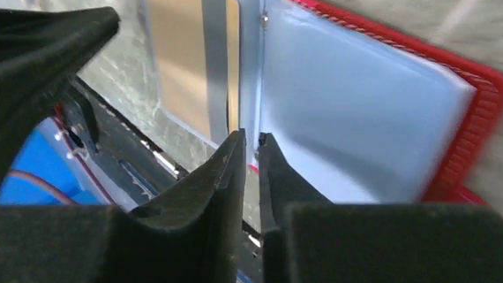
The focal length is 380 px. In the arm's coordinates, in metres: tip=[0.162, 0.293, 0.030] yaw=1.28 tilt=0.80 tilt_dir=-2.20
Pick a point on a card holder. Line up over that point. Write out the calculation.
Card holder: at (379, 109)
Going straight down, the gripper lands at: (273, 122)
Offset right in the picture ≈ 0.042 m
Offset up in the picture ≈ 0.028 m
Picture right, in the arm's axes = (cos(yaw), sin(yaw)) = (cos(1.28), sin(1.28)) = (0.287, 0.958)
Picture up, in the arm's axes = (-sin(yaw), cos(yaw)) = (-0.958, 0.287)
Move = offset right × picture right + offset up × picture up = 0.042 × (0.287, 0.958) + 0.028 × (-0.958, 0.287) = (-0.015, 0.048) m
Goal = tip + move = (0.162, 0.293) + (-0.015, 0.048) = (0.147, 0.341) m
Length of the move = √((-0.015)² + 0.048²) = 0.050 m
Lined up before the move (within 0.02 m)? 0.050 ≥ 0.02, so no
